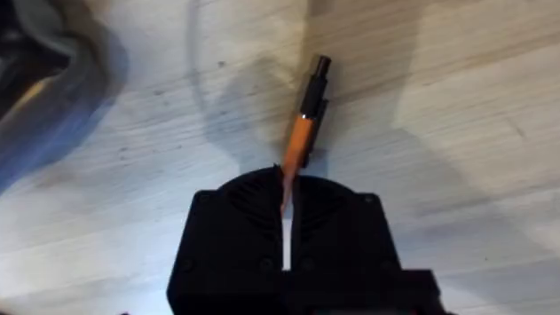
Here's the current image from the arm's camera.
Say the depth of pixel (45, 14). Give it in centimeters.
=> 16.8
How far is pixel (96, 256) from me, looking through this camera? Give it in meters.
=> 0.269
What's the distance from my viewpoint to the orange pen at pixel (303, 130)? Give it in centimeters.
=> 19.1
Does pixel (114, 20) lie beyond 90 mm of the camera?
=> Yep
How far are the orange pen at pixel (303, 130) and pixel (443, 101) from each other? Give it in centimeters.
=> 8.3
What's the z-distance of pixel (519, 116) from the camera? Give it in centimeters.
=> 18.5
